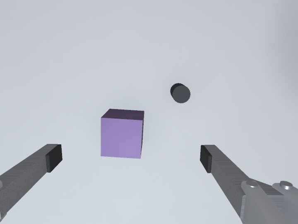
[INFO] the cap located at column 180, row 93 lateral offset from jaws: 0.05 m right
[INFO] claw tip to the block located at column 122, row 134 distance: 0.06 m
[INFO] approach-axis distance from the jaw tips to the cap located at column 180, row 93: 0.07 m
